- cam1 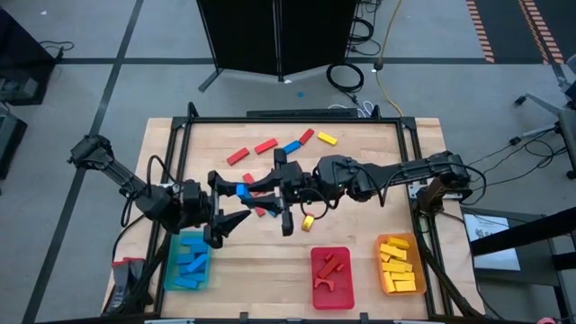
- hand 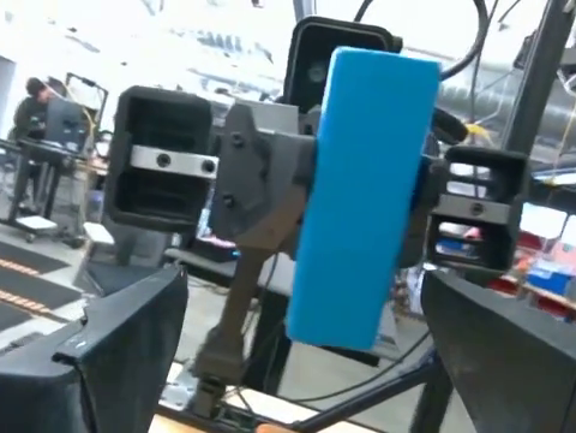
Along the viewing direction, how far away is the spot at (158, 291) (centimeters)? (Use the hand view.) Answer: About 8.8 centimetres
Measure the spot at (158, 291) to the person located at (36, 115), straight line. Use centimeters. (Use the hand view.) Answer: About 440.7 centimetres
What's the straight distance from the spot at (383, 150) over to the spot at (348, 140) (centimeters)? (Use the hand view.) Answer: About 0.9 centimetres
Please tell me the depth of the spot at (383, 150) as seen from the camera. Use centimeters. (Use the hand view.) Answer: About 9.4 centimetres
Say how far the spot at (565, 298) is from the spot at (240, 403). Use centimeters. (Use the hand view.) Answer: About 372.6 centimetres
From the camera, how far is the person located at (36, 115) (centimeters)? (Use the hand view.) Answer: About 365.1 centimetres
